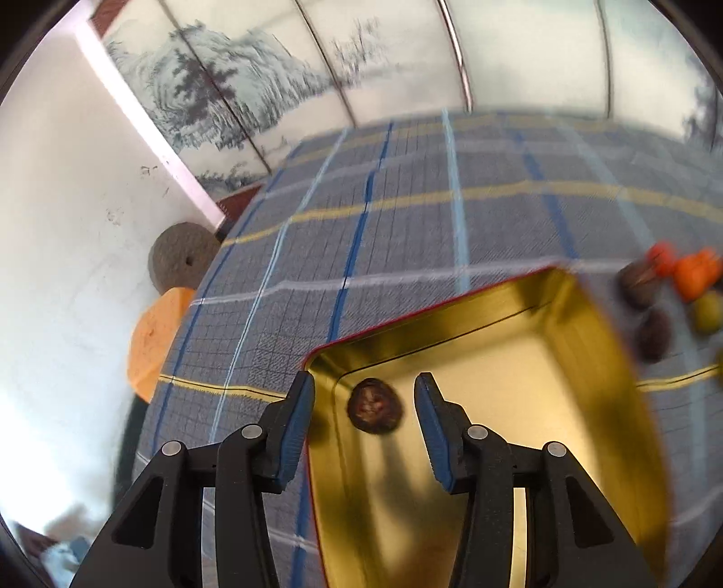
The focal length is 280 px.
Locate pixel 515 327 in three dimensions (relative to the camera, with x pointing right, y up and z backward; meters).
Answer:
(0.108, -0.014, -0.175)

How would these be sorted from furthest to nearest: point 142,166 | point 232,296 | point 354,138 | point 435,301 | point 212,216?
point 212,216
point 142,166
point 354,138
point 232,296
point 435,301

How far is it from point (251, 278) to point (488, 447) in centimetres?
30.2

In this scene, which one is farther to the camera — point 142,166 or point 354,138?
point 142,166

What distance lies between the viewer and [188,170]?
3.966 feet

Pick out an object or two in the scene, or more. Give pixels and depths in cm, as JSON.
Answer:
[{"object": "gold tin", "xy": [588, 344], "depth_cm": 12.2}]

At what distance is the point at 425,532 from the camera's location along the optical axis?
0.124m

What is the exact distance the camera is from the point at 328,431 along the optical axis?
0.169 m

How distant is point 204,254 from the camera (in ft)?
4.521

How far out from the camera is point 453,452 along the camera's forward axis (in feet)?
0.231

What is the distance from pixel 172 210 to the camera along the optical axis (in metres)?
1.244

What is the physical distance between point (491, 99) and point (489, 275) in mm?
748

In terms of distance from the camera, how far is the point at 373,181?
338 millimetres

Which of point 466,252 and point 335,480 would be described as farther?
point 466,252

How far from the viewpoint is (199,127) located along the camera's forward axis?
974 mm

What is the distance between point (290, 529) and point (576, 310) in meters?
0.236

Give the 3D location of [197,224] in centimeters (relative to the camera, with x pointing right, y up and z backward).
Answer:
(-94.3, 46.9, -133.9)

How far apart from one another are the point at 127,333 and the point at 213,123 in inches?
43.99
